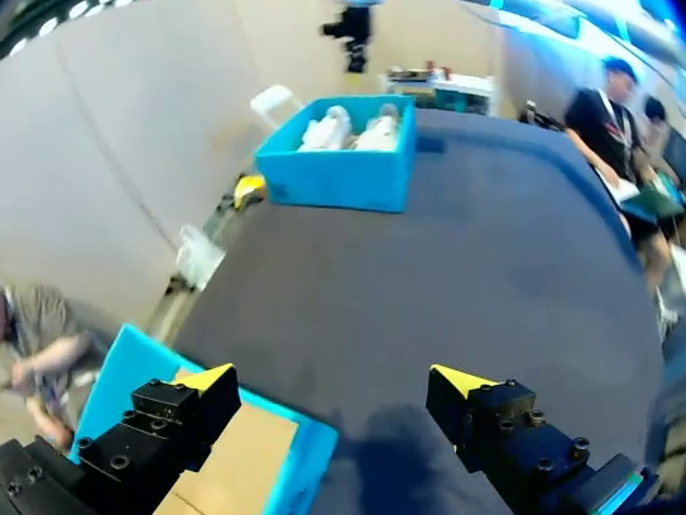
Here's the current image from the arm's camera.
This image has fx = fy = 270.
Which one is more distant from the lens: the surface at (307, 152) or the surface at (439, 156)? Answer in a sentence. Measured from the camera, the farther of the surface at (307, 152) and the surface at (439, 156) is the surface at (439, 156).
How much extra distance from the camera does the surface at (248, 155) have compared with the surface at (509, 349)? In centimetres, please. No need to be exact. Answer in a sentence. Seen from the camera, the surface at (248, 155) lies further off than the surface at (509, 349) by about 188 cm.
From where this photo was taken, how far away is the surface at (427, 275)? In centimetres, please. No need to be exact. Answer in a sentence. The camera sees the surface at (427, 275) at a depth of 42 cm.
